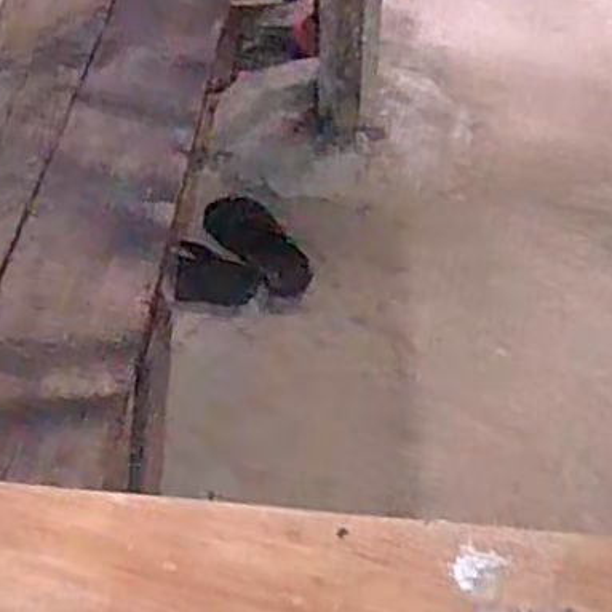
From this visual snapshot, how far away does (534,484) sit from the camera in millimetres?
1564

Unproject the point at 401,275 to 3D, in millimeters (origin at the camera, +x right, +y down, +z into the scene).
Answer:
(178, -58, 1730)

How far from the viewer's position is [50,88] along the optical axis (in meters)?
1.270

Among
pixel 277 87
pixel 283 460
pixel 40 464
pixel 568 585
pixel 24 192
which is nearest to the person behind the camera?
pixel 568 585

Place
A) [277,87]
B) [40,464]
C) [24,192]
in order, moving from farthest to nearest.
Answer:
[277,87]
[24,192]
[40,464]

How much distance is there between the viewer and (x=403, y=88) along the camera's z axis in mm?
1952

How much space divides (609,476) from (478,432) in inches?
8.55

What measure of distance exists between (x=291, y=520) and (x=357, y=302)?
3.622ft

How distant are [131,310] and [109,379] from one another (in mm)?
85

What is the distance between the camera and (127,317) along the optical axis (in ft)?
3.406

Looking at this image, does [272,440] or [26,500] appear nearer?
[26,500]

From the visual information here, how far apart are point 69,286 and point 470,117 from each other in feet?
3.634

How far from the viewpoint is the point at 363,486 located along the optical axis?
1.519m

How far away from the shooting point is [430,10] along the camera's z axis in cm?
221.0

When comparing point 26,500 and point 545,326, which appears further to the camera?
point 545,326

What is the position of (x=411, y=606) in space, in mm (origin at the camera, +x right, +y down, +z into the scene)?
(62, 178, 565)

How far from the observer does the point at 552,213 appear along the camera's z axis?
1.790m

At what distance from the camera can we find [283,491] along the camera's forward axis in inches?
60.78

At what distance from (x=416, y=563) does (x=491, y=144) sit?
1.422 m

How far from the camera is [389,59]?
1.997 meters

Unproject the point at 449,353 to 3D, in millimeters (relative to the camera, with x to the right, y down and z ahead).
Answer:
(251, 82, 1642)

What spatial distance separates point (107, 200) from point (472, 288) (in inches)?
32.20

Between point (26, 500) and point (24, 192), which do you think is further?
point (24, 192)
